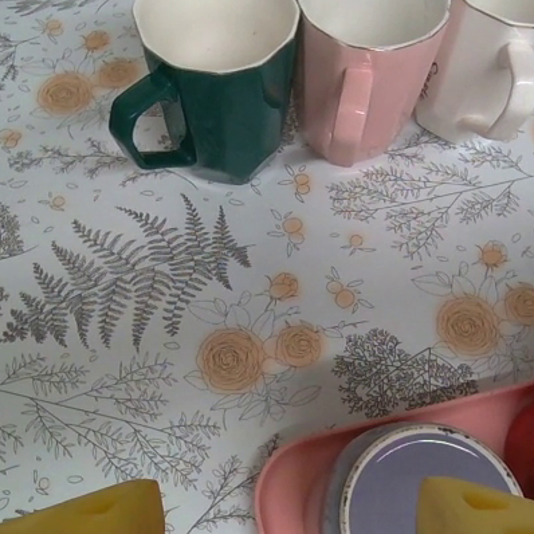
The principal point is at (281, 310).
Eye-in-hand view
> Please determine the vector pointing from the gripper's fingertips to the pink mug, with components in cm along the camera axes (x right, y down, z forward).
(3.2, -14.2, 16.6)
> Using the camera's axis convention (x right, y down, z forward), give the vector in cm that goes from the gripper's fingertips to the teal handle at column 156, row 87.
(-6.4, -14.5, 16.4)
